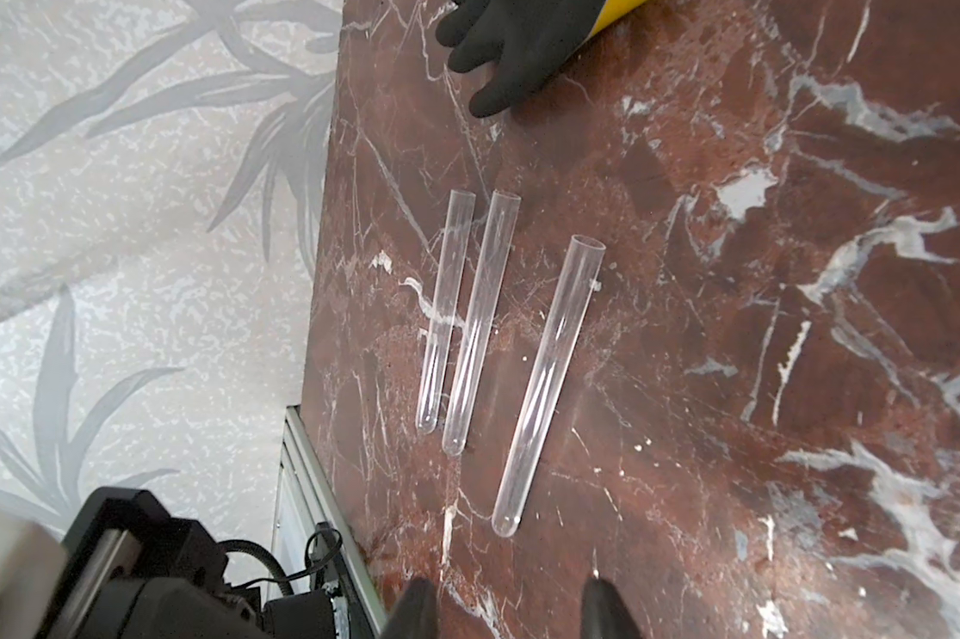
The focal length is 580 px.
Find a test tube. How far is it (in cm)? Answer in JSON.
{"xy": [578, 276], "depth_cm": 25.5}
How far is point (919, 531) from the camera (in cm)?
14.5
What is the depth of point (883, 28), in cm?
15.8
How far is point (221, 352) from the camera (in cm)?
70.3
